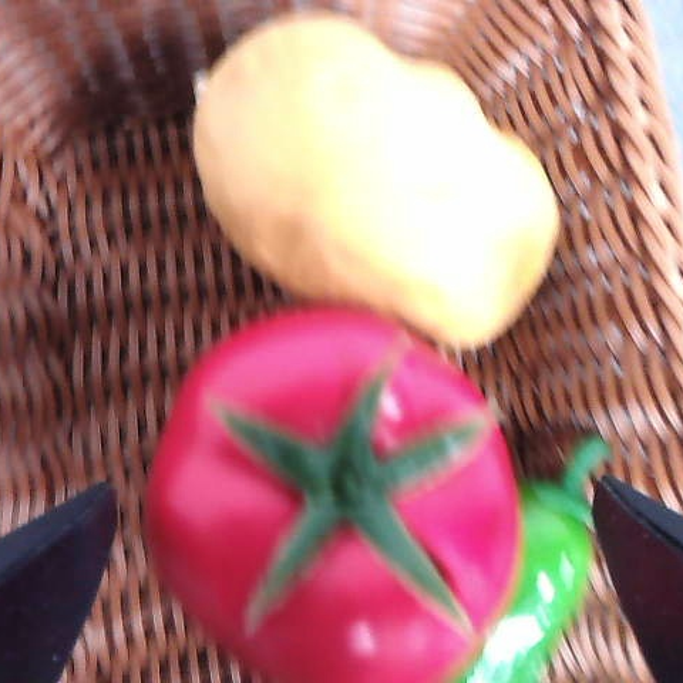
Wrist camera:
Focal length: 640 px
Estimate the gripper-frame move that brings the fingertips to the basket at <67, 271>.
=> left 8.5 centimetres, up 2.4 centimetres, forward 7.8 centimetres
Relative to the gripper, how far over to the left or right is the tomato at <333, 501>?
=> left 0.6 centimetres
